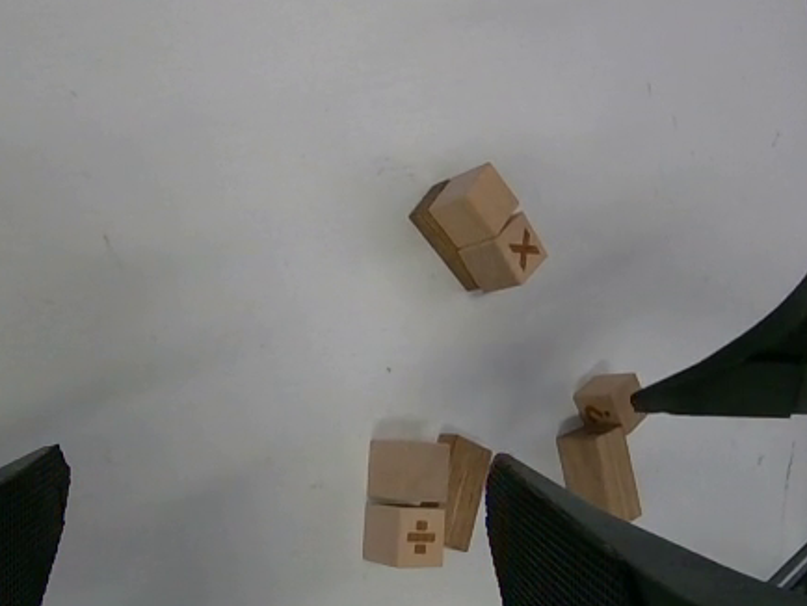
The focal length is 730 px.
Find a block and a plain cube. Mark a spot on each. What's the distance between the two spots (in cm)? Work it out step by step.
Block: pixel (404, 536), depth ≈ 36.2 cm
Plain cube: pixel (475, 205), depth ≈ 37.9 cm
Difference in the image plane ≈ 17.3 cm
Depth difference = 37.9 - 36.2 = 1.7 cm
Distance = sqrt(difference in the image plane^2 + depth difference^2) = sqrt(17.3^2 + 1.7^2) = 17.4 cm
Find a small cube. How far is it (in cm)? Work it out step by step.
Pixel: (603, 400)
Opposite edges: (608, 374), (608, 424)
Apparent span = 424 - 374 = 50 px
Actual span ≈ 3.4 cm
Depth = focal length * actual span / apparent span = 730 * 3.4 / 50 = 49.6 cm
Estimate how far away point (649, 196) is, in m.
0.532
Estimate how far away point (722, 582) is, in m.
0.083
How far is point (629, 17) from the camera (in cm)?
53.4
